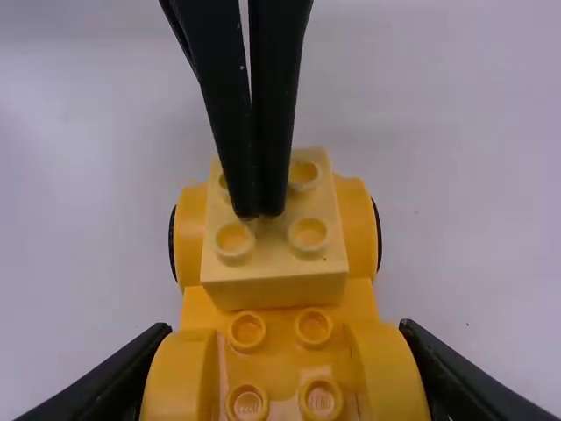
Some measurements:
### Give me the in-plane correction for aiming the gripper at the pale yellow block located at 274,291. Report lengths in m. Round it.
0.00 m to the left and 0.02 m up.

